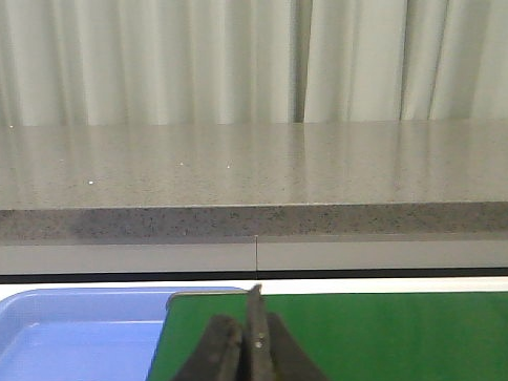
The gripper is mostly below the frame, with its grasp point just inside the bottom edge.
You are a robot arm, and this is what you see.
**Is the target, the green conveyor belt at (435, 352), left or right of where the fingers are?
A: right
B: left**
A

**Robot, is the blue tray at (45, 341) under 8.1 inches from your finger tips?
A: Yes
B: No**
B

**Moving forward 4 inches along where it's aimed, does the hand stay short of the green conveyor belt at (435, 352)?
A: Yes
B: No**
A

